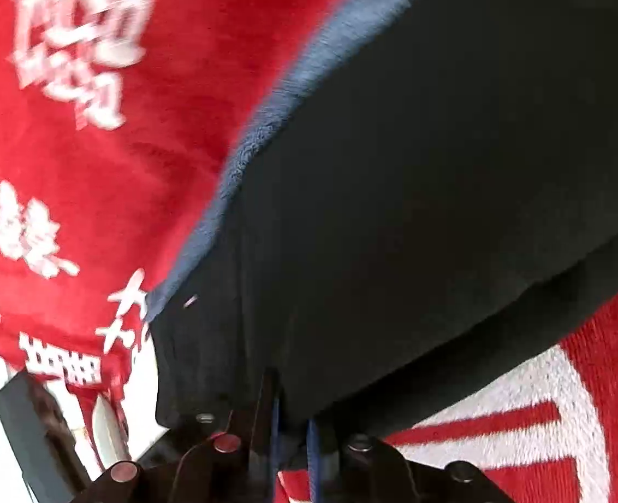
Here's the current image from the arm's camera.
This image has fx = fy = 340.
the point at column 250, row 228 camera distance (centimeters)	22.8
camera-nearest of the point at column 62, row 106 and the point at column 503, row 112	point at column 503, row 112
more distant of the point at column 358, row 100 / the point at column 457, row 405	point at column 358, row 100
nearer item, the point at column 461, row 88 vs the point at column 102, row 446	point at column 461, row 88
Euclidean distance the point at column 62, row 106 to the point at column 461, row 88 (centimeters)	33.0
